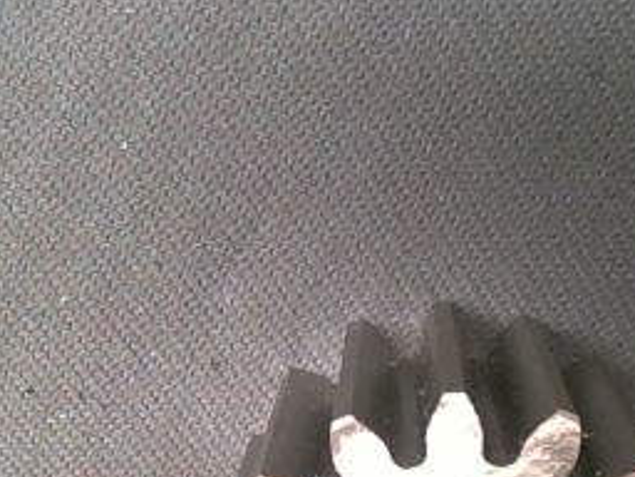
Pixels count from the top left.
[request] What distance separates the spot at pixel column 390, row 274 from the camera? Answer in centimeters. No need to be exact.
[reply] Depth: 9 centimeters.
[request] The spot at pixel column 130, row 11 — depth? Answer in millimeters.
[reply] About 92 millimeters.
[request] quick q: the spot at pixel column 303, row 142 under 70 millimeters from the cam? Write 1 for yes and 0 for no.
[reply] 0
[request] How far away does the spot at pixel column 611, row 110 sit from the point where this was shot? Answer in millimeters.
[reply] Its depth is about 89 millimeters.
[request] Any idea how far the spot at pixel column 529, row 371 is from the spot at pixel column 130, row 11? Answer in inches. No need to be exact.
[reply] They're about 2 inches apart.
